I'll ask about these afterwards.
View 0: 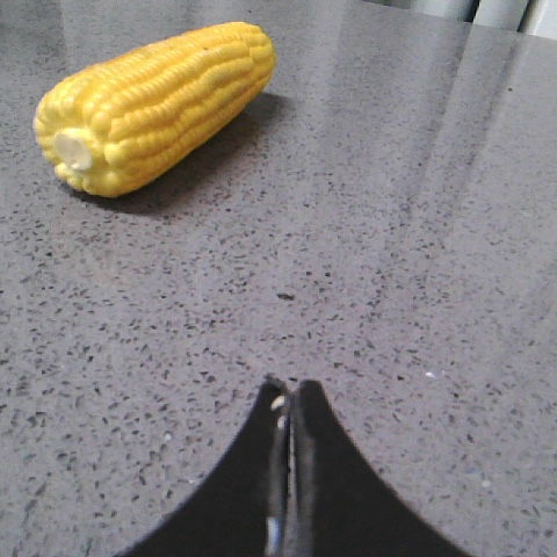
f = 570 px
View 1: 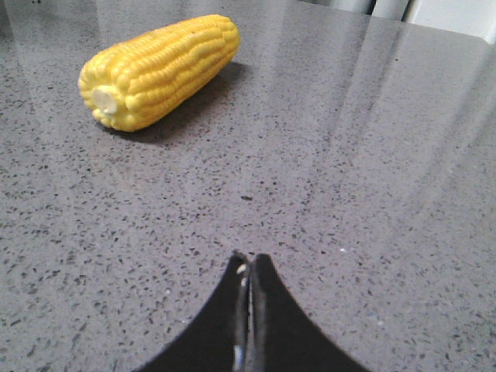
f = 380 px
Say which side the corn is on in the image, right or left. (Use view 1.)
Left.
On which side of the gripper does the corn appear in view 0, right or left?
Left.
